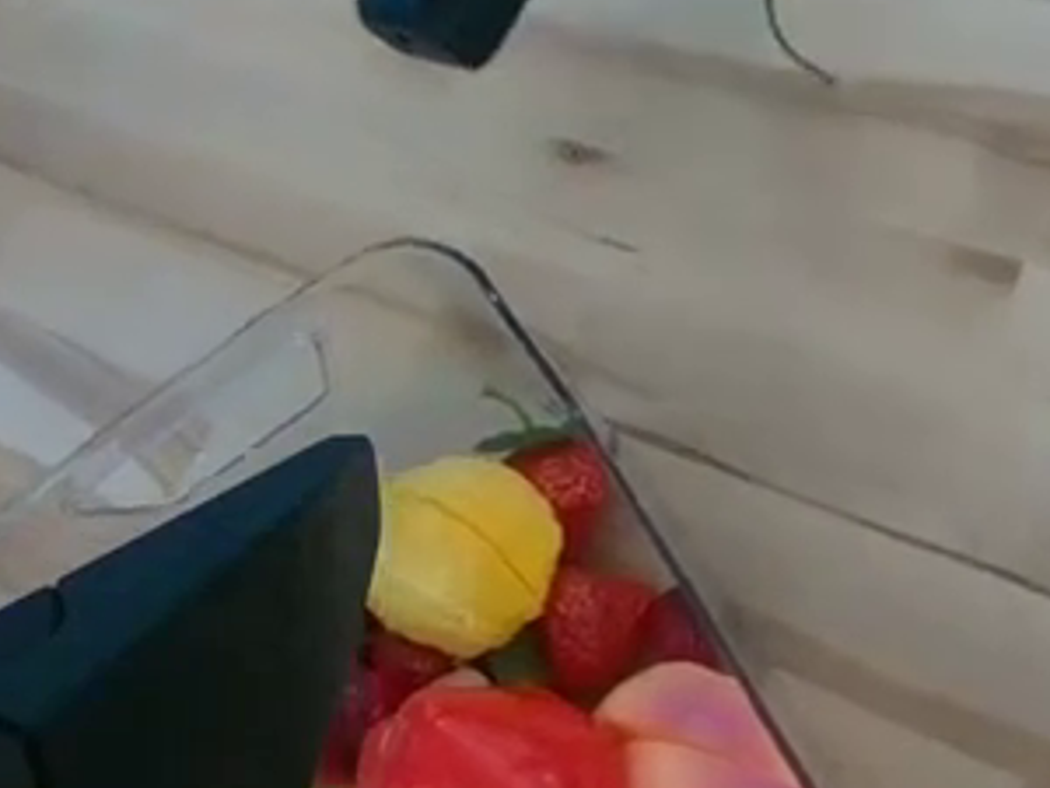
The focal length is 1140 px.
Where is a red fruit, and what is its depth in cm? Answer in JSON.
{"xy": [596, 607], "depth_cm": 30.0}
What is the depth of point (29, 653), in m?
0.064
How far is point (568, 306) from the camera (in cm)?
37.2
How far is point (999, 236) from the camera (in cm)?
33.6
